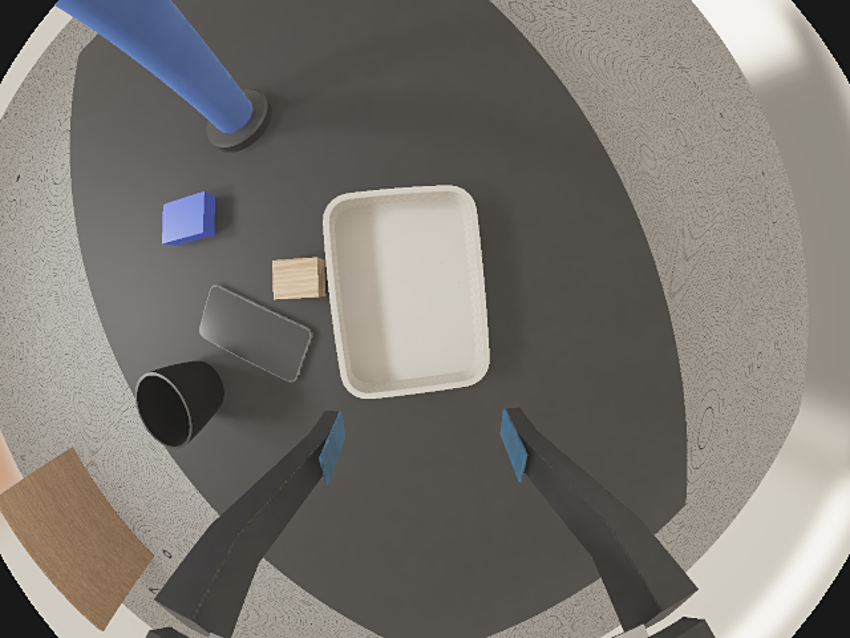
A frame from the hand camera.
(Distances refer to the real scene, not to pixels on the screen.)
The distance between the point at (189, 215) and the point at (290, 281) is 0.165 meters.
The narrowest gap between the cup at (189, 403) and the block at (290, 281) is 0.132 meters.
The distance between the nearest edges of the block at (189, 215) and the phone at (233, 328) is 0.061 meters.
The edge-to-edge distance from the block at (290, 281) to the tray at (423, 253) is 0.008 meters.
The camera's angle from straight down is 9 deg.
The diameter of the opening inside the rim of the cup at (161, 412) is 0.082 meters.
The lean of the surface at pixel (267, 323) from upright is 90 deg.
